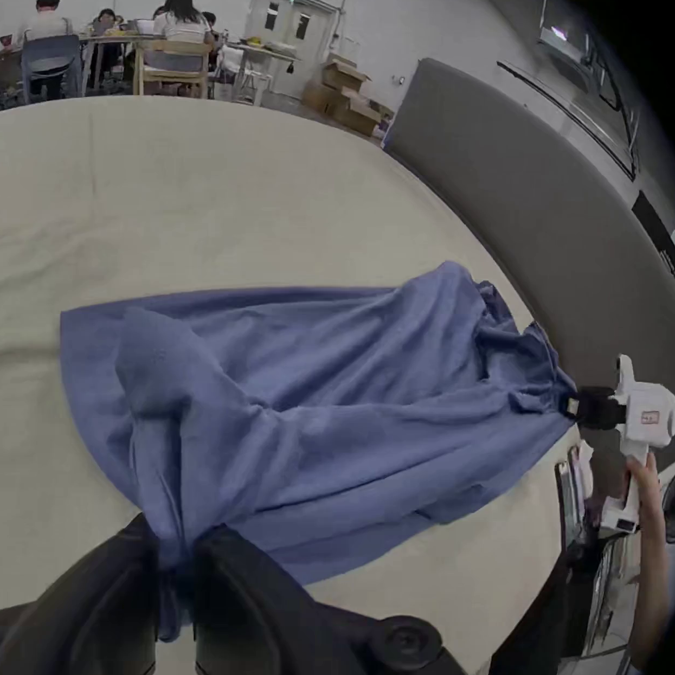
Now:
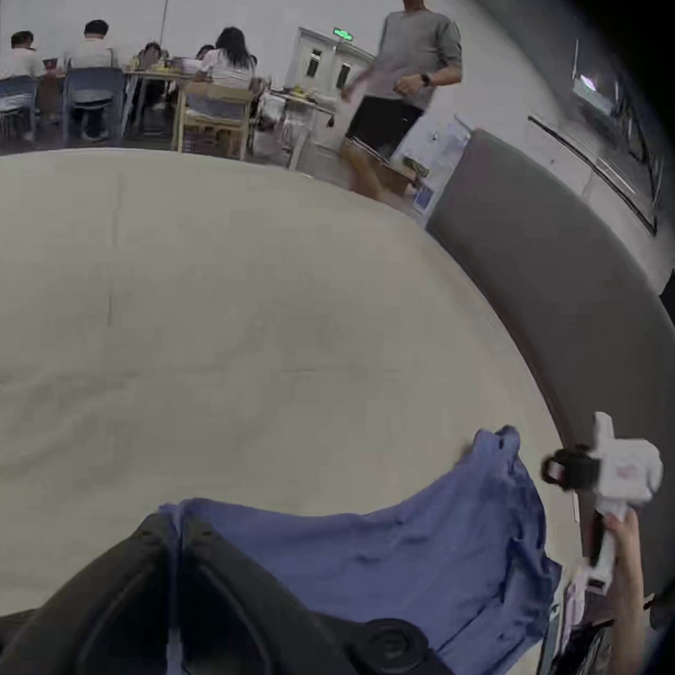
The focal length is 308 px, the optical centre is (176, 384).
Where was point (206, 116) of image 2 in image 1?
[164, 71]
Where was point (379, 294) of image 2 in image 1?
[326, 177]
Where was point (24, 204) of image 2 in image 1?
[9, 140]
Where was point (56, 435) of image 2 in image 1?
[60, 250]
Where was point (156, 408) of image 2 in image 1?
[140, 228]
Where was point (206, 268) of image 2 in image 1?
[171, 158]
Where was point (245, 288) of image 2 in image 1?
[206, 168]
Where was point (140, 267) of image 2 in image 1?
[117, 161]
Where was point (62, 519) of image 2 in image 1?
[67, 297]
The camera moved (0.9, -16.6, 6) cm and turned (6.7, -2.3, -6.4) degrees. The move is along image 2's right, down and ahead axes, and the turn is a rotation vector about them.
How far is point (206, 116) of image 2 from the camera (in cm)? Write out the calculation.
Match in image 1: (164, 71)
Lens distortion: too large to triangulate
Depth ≈ 183.0 cm
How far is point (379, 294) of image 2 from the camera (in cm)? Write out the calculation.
Match in image 1: (326, 177)
Lens distortion: too large to triangulate
Depth ≈ 46.0 cm
